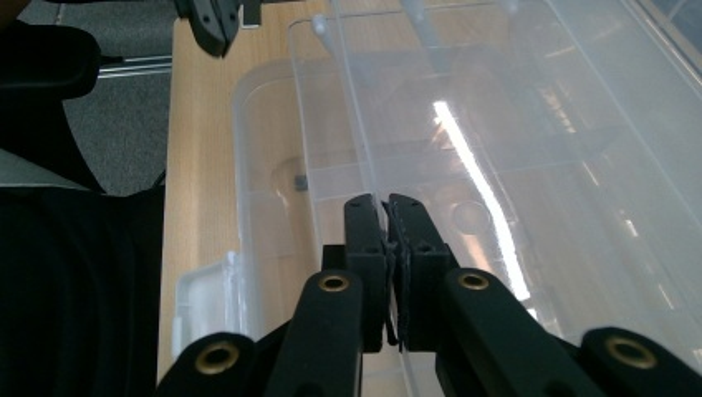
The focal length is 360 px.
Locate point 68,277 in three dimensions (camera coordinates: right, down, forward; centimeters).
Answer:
(-20.5, 5.7, 25.9)

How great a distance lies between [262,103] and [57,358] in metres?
0.215

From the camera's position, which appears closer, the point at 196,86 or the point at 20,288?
the point at 20,288

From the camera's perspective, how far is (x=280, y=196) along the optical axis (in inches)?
12.14

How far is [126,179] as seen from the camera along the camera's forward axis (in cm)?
103.7

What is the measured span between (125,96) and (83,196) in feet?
3.335

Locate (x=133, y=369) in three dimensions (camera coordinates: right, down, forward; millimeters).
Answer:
(-156, 123, 256)

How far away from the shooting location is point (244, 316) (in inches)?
6.62

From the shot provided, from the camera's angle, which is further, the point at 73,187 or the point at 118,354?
the point at 73,187

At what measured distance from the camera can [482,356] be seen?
0.055m

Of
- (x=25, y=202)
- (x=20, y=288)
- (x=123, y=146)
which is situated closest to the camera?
(x=20, y=288)

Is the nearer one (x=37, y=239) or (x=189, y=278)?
(x=189, y=278)

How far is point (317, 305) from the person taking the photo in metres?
0.064

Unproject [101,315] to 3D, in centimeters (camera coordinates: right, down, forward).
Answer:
(-18.2, 8.5, 26.1)

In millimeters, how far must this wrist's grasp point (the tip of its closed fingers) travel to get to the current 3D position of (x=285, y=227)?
197

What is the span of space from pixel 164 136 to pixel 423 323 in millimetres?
1204

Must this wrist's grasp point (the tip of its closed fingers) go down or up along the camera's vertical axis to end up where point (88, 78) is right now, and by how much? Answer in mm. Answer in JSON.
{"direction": "up", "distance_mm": 118}

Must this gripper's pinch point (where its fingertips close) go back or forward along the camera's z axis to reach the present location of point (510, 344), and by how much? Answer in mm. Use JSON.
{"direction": "back", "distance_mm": 59}

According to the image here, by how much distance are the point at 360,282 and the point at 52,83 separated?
1.268 feet

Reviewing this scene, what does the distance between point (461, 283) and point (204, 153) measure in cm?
30.9

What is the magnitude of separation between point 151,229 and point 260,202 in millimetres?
200

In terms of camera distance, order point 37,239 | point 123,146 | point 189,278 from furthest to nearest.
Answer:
point 123,146
point 37,239
point 189,278

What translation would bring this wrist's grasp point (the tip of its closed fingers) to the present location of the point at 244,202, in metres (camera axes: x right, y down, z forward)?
(-0.068, -0.004, 0.088)

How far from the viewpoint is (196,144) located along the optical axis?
0.334 metres

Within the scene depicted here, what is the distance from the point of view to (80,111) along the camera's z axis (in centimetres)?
113.6

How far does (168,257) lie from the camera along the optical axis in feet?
0.927

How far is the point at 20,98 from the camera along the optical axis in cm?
32.2
